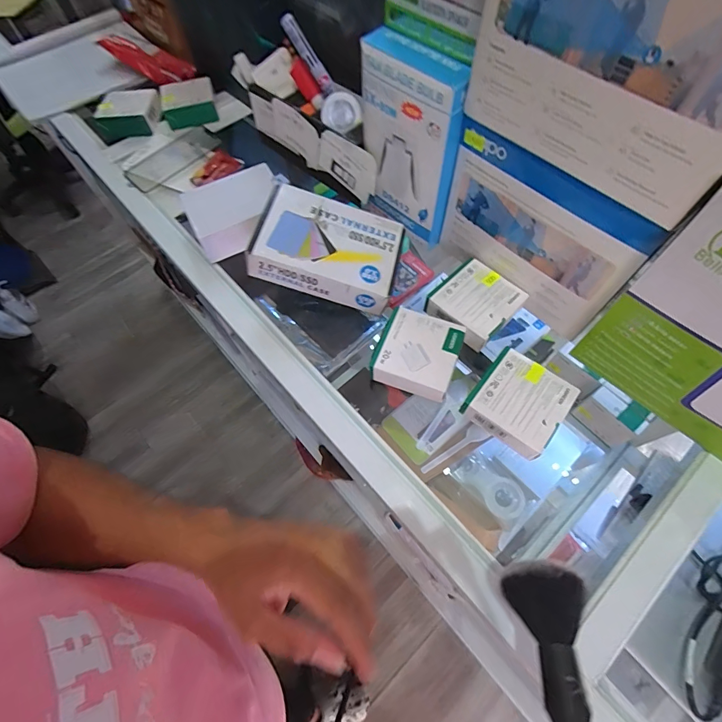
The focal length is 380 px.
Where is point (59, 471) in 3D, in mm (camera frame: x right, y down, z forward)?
(-273, 100, 346)

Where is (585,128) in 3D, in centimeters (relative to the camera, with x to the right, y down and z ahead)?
(15.1, -15.6, 25.6)

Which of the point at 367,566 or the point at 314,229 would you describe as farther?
the point at 367,566

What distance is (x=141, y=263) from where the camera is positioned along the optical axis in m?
1.72

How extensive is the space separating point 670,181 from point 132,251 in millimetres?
1968

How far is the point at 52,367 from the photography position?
4.885 feet

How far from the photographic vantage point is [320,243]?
1.309ft

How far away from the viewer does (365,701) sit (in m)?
1.06

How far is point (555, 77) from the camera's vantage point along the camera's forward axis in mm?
250

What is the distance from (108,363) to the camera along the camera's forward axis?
5.036 feet

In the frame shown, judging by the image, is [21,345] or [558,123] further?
[21,345]

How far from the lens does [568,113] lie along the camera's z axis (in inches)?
10.22

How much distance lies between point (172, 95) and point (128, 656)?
67.0 centimetres

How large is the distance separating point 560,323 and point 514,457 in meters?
0.43

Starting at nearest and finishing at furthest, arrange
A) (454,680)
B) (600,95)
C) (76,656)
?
(76,656) < (600,95) < (454,680)

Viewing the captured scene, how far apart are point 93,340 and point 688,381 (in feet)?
6.05

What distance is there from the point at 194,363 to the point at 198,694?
1441mm

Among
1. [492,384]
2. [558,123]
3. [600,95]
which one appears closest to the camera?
[600,95]

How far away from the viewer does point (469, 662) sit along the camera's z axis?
1.12 m

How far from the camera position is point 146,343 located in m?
1.57

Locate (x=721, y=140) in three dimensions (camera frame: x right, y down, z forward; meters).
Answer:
(0.196, -0.120, 0.207)

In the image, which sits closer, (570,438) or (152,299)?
(570,438)

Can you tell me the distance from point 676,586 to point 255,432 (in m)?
1.26
